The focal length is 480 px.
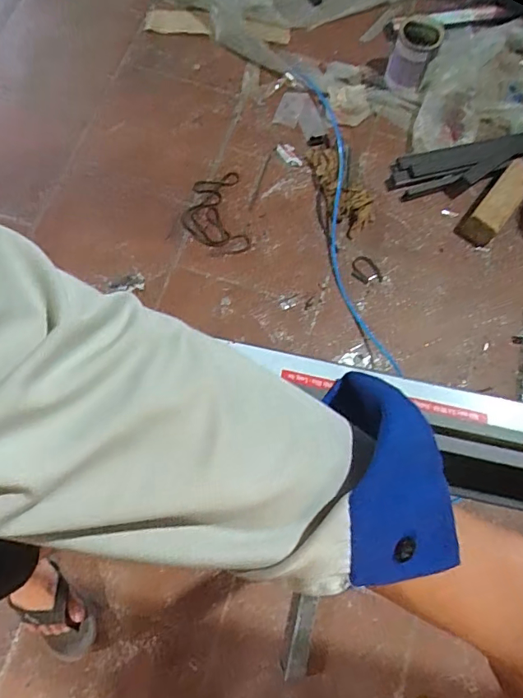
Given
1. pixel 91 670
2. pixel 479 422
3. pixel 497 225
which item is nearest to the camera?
pixel 479 422

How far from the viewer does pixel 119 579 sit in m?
1.069

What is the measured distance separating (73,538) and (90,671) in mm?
1058

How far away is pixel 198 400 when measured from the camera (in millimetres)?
198

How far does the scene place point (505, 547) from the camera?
258 millimetres

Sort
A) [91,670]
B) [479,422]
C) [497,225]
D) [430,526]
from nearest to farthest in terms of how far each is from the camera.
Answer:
[430,526] < [479,422] < [91,670] < [497,225]

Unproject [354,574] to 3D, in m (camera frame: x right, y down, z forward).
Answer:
(0.041, 0.100, 0.213)

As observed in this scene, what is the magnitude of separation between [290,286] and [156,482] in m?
1.119

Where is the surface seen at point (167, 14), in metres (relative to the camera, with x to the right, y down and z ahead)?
(-0.284, -1.009, 1.454)

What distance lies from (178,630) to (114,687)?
166 mm

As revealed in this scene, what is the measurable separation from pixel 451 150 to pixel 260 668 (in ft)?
4.426

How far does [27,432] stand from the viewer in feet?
0.550

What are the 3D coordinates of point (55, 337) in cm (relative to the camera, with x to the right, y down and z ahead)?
(-7.2, -0.4, 16.9)

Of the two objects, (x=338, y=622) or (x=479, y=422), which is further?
(x=338, y=622)

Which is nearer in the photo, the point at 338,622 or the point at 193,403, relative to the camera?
the point at 193,403

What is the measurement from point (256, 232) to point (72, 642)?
1.050 meters

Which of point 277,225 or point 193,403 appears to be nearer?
point 193,403

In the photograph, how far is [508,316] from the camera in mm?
1235

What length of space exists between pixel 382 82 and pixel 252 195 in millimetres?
473

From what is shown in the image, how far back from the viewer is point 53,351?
16.9cm

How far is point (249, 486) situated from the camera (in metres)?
0.199

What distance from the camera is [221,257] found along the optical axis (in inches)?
51.61

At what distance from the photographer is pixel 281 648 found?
1.031 m
